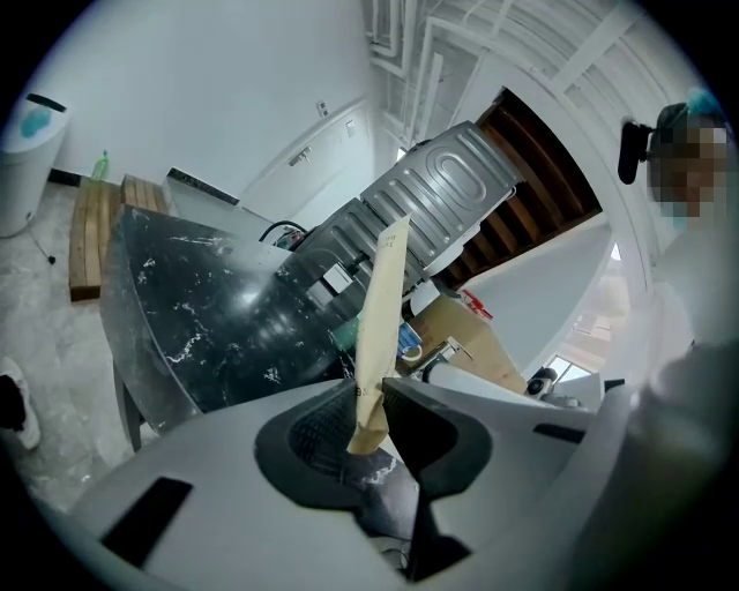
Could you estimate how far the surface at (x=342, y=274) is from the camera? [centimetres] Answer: Approximately 44.4 centimetres.
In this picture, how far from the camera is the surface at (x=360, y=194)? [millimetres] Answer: The camera is 751 millimetres from the surface at (x=360, y=194).
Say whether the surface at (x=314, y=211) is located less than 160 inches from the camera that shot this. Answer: Yes
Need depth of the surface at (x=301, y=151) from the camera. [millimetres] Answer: Somewhere near 1650 millimetres.
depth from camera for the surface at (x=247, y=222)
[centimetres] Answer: It's about 173.5 centimetres away.
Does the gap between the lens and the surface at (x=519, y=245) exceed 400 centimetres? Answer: No
